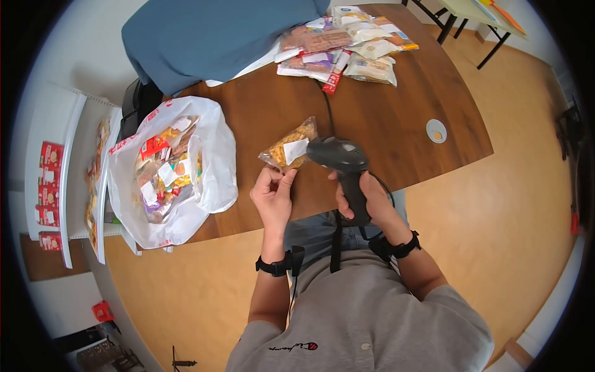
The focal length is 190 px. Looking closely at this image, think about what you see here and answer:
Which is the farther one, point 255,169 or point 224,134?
point 255,169

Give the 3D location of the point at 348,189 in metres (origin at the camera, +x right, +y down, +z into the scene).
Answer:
(0.082, 0.009, 0.319)

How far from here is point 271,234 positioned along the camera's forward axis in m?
0.346

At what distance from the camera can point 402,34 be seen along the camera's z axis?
336mm

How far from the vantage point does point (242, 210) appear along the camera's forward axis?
1.368ft

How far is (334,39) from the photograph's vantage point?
1.017 ft

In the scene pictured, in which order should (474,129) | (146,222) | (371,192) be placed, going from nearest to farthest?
1. (371,192)
2. (474,129)
3. (146,222)

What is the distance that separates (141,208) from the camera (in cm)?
44.9

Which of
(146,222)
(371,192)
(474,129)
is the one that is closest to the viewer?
(371,192)

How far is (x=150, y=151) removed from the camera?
0.412 meters

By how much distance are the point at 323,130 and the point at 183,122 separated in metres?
0.358

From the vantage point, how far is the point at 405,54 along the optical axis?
359 millimetres

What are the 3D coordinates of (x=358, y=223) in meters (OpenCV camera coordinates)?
(0.110, 0.074, 0.342)

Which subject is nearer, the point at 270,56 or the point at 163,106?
the point at 163,106

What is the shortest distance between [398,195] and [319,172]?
0.291 m

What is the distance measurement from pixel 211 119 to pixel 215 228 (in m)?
0.261

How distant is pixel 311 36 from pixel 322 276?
1.801ft

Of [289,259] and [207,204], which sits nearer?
[207,204]

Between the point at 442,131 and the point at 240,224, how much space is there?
1.719 feet

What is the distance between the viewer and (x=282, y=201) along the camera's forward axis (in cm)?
33.6

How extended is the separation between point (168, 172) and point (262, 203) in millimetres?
282

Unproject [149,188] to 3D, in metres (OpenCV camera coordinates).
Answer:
(-0.402, 0.010, 0.387)

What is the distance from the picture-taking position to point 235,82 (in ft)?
1.448
